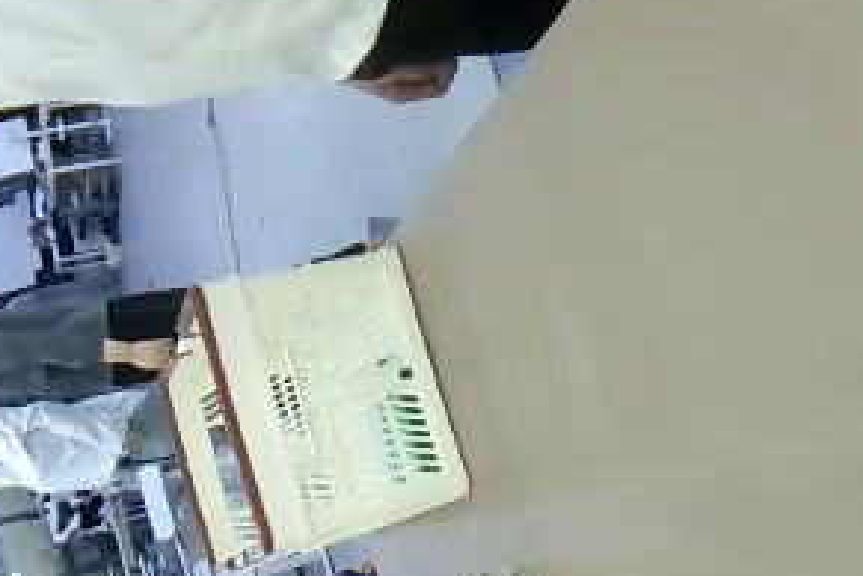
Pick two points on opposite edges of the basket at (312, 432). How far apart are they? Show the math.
Real size ≈ 25.4 cm
Edge pixels: (265, 276), (344, 538)
Size in the image = √((344 - 265)² + (538 - 276)²) = 274 px
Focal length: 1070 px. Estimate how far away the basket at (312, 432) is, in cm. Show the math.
Distance from the camera = focal length × real size / size in the image = 1070 × 25.4 / 274 = 99.2 cm
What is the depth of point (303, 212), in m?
4.47
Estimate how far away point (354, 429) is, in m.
0.97
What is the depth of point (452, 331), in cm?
96.0
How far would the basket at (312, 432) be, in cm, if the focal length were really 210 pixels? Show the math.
Distance from the camera = focal length × real size / size in the image = 210 × 25.4 / 274 = 19.5 cm
